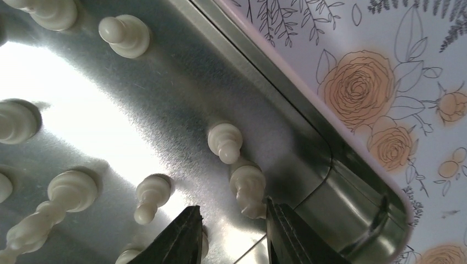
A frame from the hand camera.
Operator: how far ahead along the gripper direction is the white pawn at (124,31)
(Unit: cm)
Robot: 1.2
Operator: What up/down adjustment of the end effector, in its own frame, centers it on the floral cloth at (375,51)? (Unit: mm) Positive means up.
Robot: +59
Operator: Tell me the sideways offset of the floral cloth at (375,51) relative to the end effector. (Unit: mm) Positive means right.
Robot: +66
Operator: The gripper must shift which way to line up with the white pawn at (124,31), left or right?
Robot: left
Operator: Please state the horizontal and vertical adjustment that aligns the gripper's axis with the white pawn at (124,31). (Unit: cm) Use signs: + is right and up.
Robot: -3.9, +6.9
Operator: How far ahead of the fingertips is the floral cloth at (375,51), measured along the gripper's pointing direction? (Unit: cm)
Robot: 5.1
